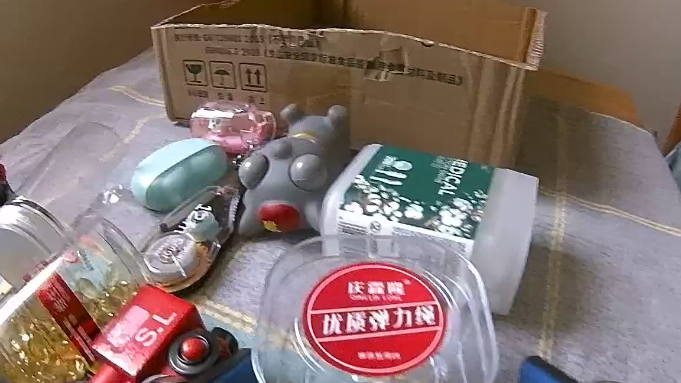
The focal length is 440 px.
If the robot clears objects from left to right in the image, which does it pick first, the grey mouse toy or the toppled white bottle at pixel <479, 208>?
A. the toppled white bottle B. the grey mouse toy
B. the grey mouse toy
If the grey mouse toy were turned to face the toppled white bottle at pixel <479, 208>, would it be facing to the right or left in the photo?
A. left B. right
B. right
